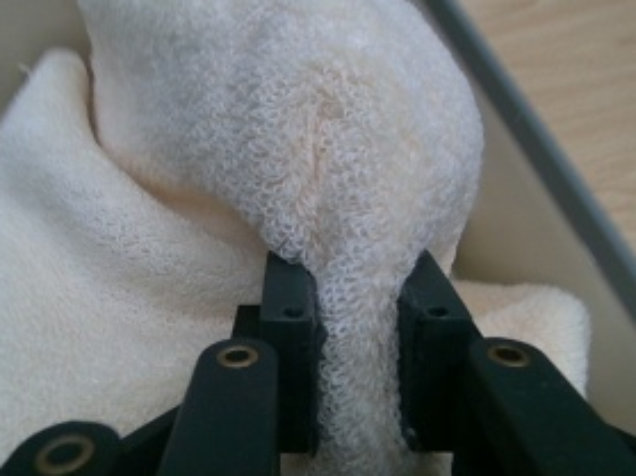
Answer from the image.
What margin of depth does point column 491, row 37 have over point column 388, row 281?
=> 24.5 cm
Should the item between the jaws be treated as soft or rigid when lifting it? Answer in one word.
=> Soft
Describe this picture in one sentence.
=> A black two-fingered gripper is around a bunched-up part of a cream terry cloth lying in a light-coloured container.
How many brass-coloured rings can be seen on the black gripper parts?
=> There are three brass-coloured rings.
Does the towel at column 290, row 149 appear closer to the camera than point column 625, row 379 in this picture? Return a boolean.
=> true
